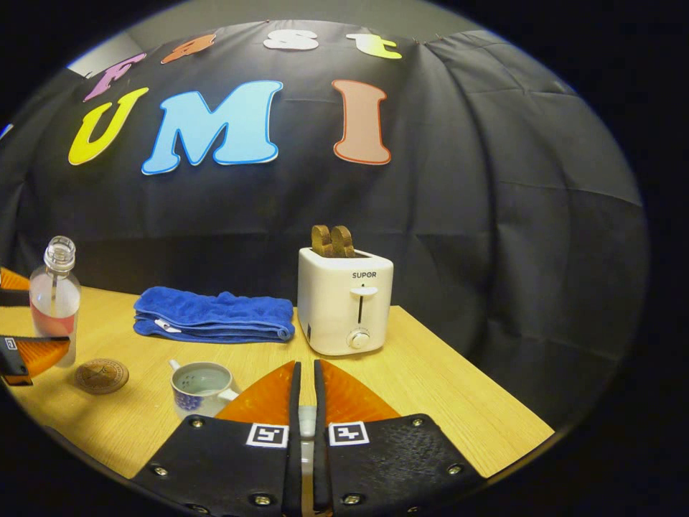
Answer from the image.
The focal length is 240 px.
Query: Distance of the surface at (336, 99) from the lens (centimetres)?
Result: 48.3 centimetres
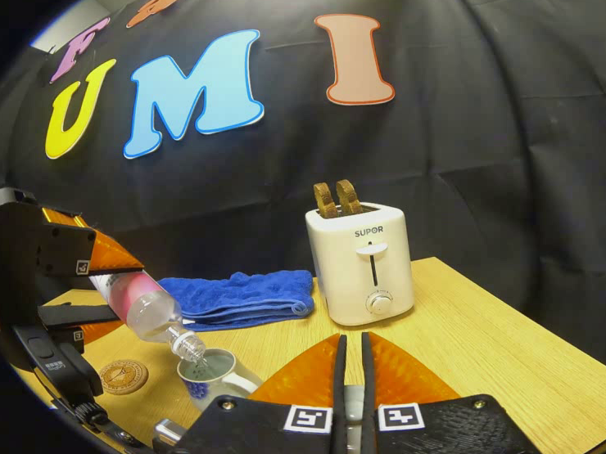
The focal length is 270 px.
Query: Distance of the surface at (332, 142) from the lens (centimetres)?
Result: 51.3 centimetres
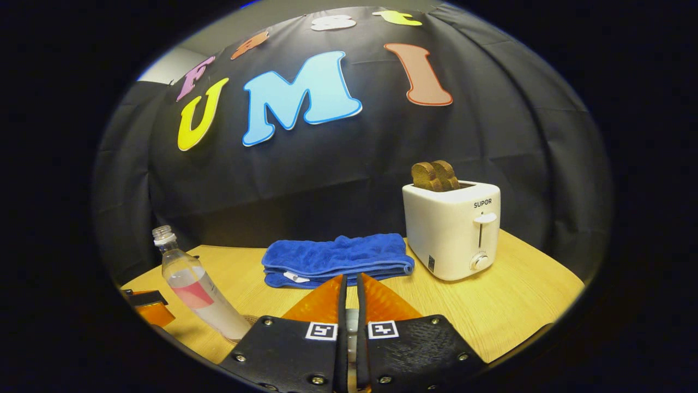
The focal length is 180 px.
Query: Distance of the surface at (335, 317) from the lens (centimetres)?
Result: 8.1 centimetres
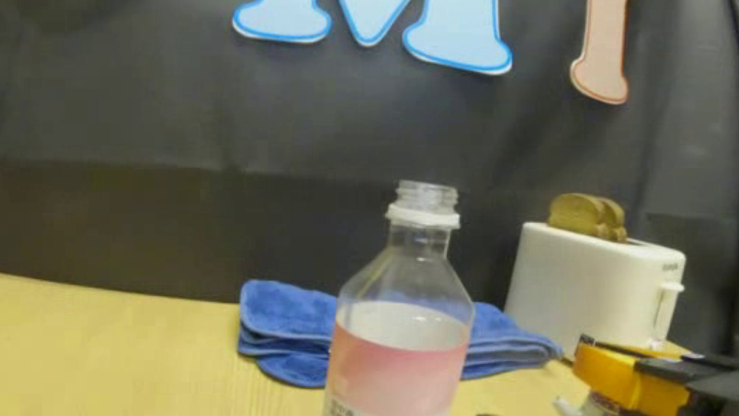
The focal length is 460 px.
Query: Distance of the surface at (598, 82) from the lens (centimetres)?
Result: 61.5 centimetres
